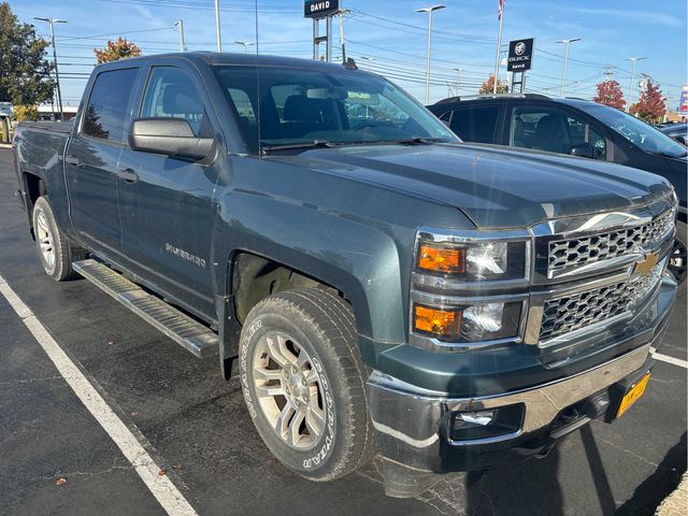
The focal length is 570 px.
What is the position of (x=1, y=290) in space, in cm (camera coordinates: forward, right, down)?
(555, -336, 32)

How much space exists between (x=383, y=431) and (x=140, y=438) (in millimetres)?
1595

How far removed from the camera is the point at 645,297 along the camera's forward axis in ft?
8.66

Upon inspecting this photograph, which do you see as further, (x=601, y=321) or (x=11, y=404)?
(x=11, y=404)

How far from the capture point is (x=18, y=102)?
124ft

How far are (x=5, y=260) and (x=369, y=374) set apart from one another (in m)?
6.09

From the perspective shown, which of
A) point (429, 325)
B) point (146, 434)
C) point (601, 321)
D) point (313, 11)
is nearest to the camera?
point (429, 325)

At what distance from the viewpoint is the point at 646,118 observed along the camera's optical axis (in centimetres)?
5122

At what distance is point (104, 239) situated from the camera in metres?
4.29

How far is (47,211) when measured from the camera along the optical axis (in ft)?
17.9

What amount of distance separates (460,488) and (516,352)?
1.01 meters

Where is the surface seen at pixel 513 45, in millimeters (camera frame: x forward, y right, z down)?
(26859, 8042, -10084)

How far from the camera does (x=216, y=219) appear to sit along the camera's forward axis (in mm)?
2879

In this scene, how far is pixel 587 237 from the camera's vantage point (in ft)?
6.91

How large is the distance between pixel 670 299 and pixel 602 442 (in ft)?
2.87

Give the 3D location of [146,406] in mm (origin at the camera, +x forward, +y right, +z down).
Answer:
(3391, -1183, 893)

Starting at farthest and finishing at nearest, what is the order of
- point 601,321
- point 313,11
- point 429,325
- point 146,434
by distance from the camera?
point 313,11 → point 146,434 → point 601,321 → point 429,325

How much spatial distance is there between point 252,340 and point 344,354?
2.17 ft

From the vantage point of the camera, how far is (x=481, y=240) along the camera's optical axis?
6.32 ft

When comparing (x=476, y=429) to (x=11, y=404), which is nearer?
(x=476, y=429)

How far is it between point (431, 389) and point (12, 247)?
7121 mm

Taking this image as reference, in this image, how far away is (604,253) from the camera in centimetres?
221
